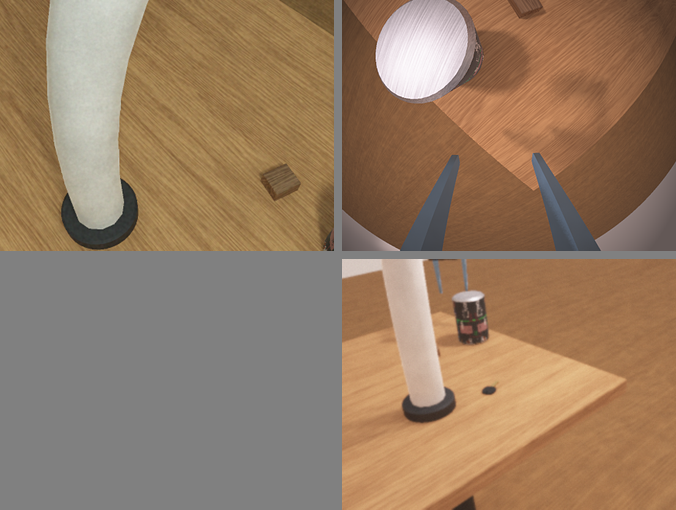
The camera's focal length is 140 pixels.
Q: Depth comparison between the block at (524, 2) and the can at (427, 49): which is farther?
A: block
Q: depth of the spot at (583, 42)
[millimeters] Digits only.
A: 172
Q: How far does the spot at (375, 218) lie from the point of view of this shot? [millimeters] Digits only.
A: 1226
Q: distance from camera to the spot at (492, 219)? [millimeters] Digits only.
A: 1267
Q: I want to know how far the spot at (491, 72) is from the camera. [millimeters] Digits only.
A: 176
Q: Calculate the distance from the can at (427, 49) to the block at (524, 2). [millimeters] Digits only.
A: 140
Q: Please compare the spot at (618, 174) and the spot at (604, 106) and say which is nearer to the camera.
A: spot at (604, 106)
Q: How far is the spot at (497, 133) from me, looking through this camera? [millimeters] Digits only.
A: 211
